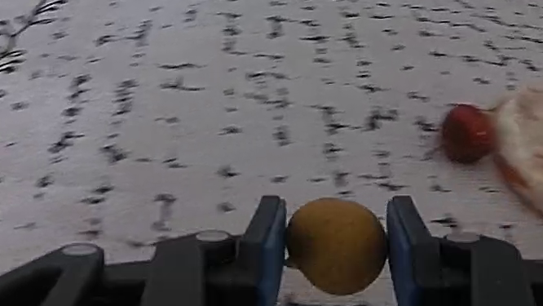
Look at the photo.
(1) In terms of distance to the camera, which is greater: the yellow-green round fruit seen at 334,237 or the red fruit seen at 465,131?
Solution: the red fruit
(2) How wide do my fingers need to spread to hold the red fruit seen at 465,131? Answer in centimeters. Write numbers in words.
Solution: two centimetres
